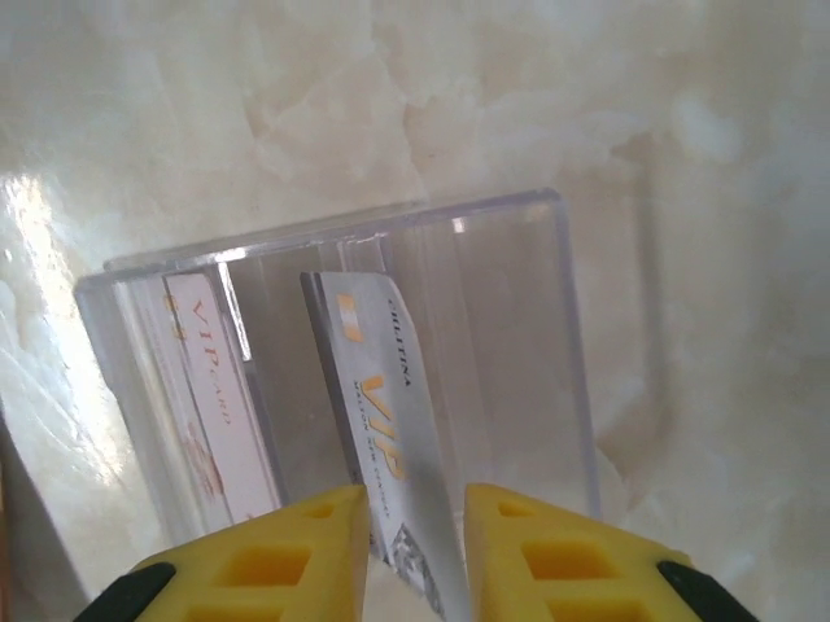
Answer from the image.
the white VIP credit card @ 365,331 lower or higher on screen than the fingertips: Higher
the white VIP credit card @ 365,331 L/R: Left
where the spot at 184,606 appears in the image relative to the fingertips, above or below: Below
